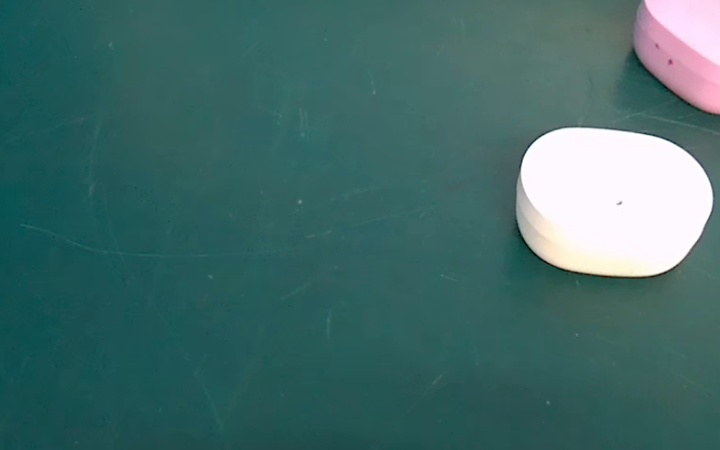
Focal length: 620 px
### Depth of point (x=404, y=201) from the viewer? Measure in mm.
215

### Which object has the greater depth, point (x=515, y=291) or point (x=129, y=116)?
point (x=129, y=116)

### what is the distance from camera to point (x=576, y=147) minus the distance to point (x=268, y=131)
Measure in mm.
-51

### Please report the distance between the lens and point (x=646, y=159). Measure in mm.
182

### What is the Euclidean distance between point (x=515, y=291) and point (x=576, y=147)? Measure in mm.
46

